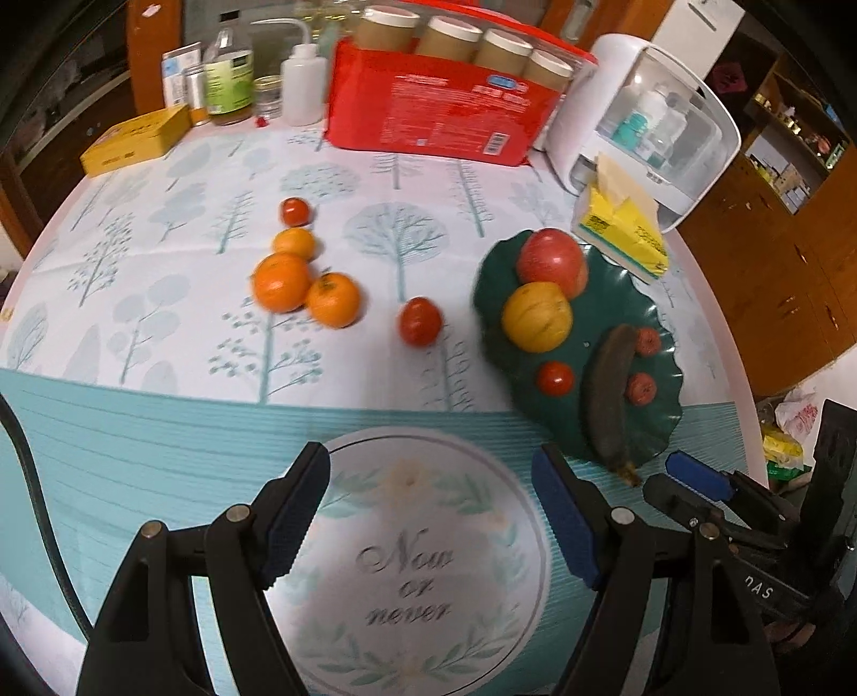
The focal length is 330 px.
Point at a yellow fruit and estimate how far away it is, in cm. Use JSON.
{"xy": [537, 316], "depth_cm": 22.1}
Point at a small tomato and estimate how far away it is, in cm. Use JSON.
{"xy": [556, 378], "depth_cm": 23.1}
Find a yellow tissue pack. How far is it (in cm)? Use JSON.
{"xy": [624, 231], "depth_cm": 32.8}
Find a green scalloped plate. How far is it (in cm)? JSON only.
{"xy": [651, 316], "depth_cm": 30.6}
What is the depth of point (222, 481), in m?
0.170
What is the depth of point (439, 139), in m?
0.345
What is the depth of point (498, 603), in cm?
17.5
